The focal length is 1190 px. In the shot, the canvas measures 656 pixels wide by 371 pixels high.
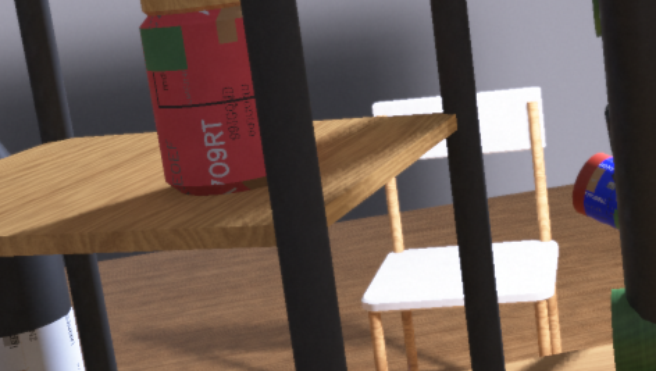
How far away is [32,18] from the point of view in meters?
0.777

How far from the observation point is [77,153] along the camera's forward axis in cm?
73.0

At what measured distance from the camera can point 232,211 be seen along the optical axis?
1.678 ft

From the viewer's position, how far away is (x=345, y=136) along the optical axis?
2.174ft

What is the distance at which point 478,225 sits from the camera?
70.3 centimetres

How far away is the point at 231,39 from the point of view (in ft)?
1.747

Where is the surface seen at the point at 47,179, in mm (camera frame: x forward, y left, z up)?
(651, 149, 3)

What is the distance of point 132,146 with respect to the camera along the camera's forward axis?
28.68 inches

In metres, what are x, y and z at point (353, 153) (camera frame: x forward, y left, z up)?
(0.609, -0.013, 0.016)

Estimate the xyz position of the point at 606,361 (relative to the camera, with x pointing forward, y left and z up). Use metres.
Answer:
(1.039, -0.246, -0.156)

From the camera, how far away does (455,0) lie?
67.7cm

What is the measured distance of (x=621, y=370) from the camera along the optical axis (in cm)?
78.0
